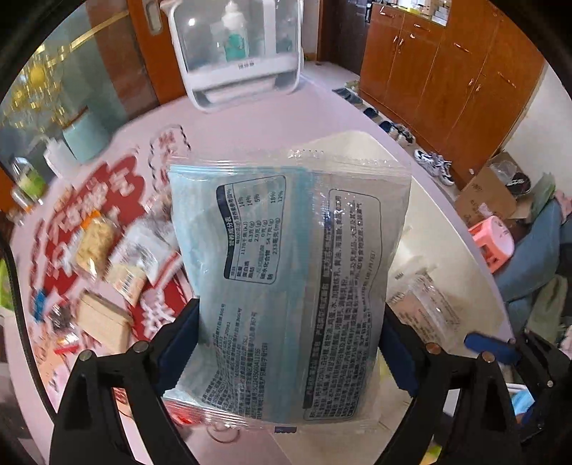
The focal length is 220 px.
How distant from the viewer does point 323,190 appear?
0.09 m

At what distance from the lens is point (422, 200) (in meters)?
0.20

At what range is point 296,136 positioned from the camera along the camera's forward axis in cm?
35.8

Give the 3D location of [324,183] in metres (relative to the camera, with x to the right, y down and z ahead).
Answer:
(0.018, -0.026, 0.093)

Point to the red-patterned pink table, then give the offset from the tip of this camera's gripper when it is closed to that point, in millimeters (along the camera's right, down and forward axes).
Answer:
[321,107], offset (81, -325, 273)

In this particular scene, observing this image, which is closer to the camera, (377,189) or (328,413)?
(328,413)

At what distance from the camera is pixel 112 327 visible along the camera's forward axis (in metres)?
0.20

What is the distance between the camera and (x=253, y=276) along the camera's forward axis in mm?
90

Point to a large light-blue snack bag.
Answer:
(289, 271)

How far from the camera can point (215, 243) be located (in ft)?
0.32

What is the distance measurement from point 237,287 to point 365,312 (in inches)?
2.18

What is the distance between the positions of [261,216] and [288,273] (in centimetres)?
2.7

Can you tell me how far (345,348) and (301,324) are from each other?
0.02 metres

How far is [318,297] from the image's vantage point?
0.09 m

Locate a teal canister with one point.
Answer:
(85,132)

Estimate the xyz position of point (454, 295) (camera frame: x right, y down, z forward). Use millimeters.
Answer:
(197, 61, 193)

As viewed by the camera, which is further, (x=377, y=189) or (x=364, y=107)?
(x=364, y=107)

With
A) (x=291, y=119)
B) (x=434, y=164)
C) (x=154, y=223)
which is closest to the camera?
(x=154, y=223)

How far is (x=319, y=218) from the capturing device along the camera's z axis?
0.296ft
